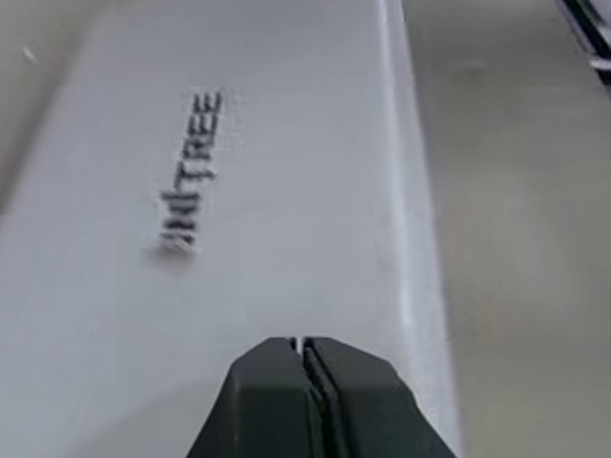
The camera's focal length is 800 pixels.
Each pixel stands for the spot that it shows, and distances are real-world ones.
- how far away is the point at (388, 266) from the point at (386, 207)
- 0.5 inches
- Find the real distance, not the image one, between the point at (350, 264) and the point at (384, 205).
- 0.6 inches
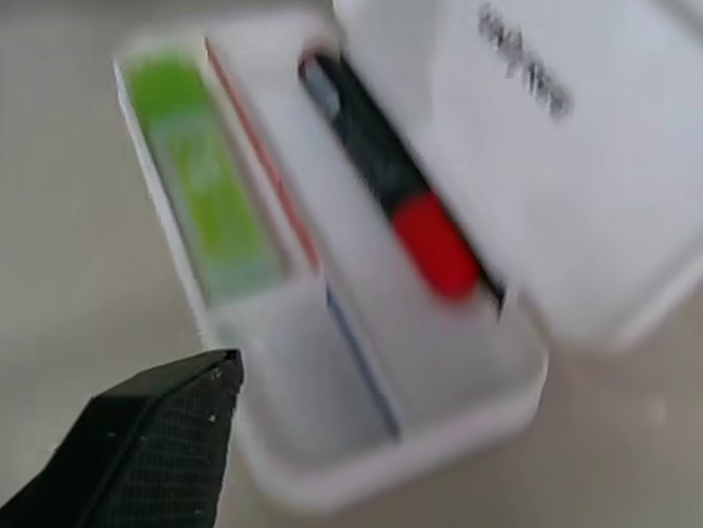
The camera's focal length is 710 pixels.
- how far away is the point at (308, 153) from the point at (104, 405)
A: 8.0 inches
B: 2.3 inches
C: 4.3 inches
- A: 8.0 inches
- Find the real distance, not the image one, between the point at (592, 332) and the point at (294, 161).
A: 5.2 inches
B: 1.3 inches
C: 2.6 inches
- A: 5.2 inches
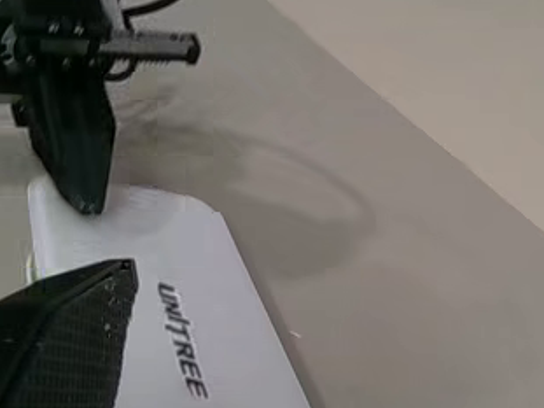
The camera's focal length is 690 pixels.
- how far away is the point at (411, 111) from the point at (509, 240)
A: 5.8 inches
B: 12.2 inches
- A: 5.8 inches
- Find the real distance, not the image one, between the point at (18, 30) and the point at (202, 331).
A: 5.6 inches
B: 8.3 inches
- A: 5.6 inches
